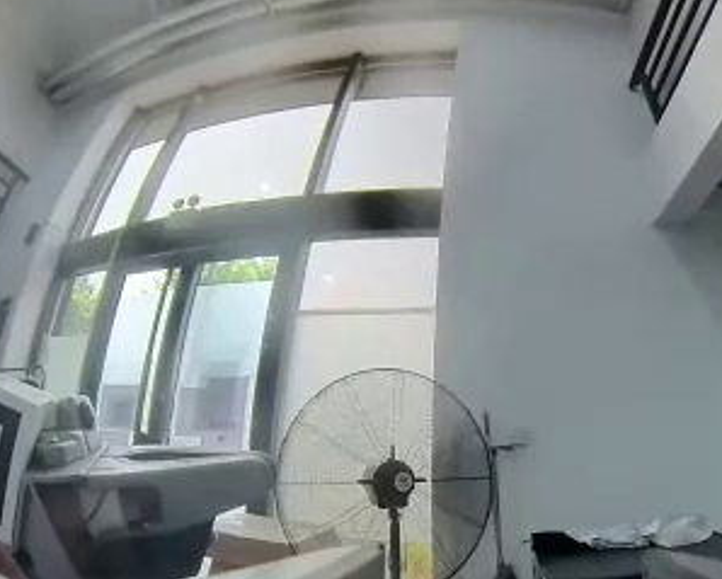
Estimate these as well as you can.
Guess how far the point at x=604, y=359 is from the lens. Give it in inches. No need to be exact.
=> The depth is 52 in.
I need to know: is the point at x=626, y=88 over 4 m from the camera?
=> No.
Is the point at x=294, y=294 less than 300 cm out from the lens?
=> Yes.
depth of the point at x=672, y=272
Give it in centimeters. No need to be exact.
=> Looks like 140 cm.
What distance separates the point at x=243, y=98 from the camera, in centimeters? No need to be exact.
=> Somewhere near 366 cm.
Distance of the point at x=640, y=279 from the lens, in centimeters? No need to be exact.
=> Looks like 144 cm.
